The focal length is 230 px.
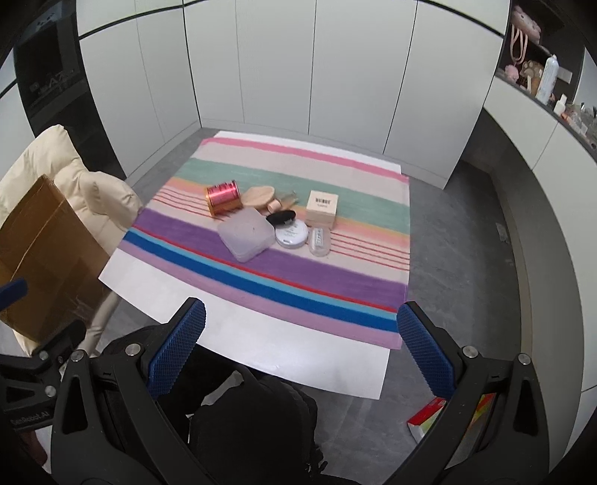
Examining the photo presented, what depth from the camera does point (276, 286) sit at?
350 millimetres

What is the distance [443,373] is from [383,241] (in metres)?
0.368

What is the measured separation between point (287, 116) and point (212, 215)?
111.3cm

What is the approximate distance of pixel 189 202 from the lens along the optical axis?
0.452 meters

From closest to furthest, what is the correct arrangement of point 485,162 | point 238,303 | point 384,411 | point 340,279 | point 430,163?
point 238,303, point 340,279, point 384,411, point 430,163, point 485,162

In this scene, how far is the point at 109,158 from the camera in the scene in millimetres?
915

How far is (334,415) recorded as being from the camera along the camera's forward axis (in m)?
0.589

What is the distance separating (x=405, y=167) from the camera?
4.066ft

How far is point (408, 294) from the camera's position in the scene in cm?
82.5

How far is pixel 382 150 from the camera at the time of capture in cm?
122.1

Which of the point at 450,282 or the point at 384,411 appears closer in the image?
the point at 384,411

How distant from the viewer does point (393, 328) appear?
1.020 ft

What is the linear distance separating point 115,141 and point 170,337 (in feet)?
4.648

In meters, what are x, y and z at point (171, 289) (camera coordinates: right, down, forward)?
(-0.214, 0.092, 0.334)

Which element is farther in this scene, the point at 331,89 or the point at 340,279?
the point at 331,89

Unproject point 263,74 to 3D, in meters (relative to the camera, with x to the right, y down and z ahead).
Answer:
(-0.212, -0.935, 1.095)

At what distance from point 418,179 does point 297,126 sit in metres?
0.814

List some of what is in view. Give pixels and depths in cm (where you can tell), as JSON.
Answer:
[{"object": "clear case", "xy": [320, 242]}, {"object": "colourful packet", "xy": [429, 414]}, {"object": "beige puff", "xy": [258, 196], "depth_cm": 43.3}, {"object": "striped cloth", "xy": [261, 269], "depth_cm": 36.7}, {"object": "round white compact", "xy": [292, 234], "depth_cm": 38.9}, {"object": "white table", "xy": [299, 354], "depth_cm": 28.9}]
